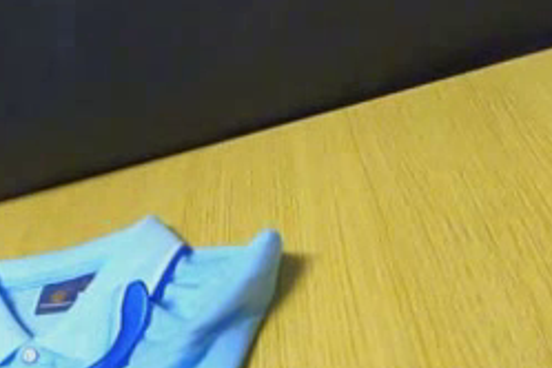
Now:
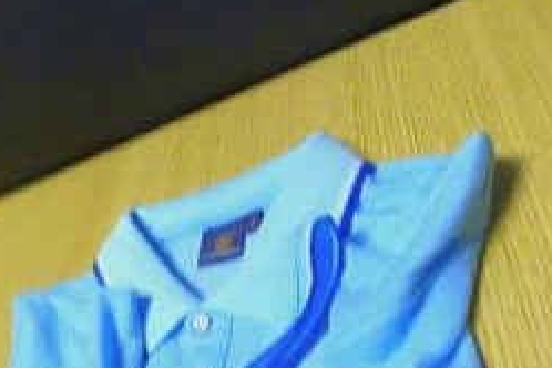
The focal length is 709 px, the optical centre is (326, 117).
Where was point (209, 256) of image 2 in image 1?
[45, 305]
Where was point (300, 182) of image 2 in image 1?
[127, 255]
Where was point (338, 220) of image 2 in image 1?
[151, 287]
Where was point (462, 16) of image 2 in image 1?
[290, 131]
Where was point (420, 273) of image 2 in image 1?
[204, 331]
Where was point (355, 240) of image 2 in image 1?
[163, 305]
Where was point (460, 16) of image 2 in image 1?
[288, 131]
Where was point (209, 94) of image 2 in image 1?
[66, 170]
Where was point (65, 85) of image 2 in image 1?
out of view
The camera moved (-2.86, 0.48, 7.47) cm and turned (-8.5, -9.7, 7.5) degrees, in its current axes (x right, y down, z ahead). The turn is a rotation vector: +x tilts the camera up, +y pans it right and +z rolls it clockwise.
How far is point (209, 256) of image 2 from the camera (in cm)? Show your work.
In image 1: (45, 305)
Lens distortion: too large to triangulate
Depth by eye ≈ 37.3 cm
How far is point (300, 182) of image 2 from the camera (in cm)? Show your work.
In image 1: (127, 255)
Lens distortion: too large to triangulate
Depth by eye ≈ 38.0 cm
